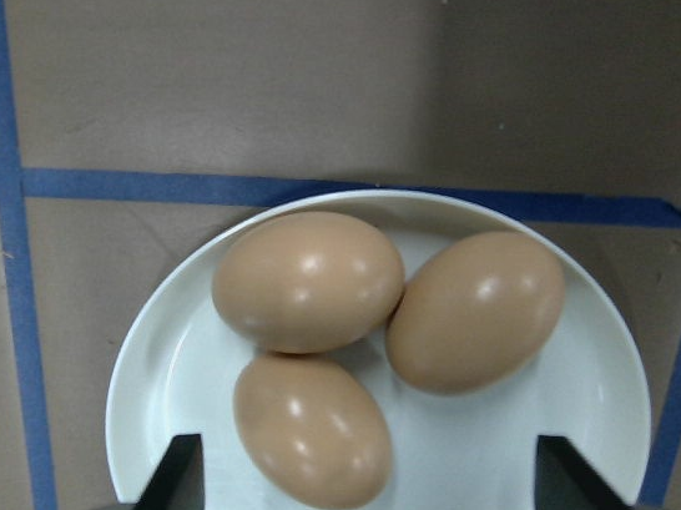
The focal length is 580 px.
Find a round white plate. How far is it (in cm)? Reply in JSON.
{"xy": [474, 465], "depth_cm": 21.1}
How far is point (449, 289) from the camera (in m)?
0.163
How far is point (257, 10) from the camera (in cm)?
17.3
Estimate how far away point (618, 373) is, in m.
0.188
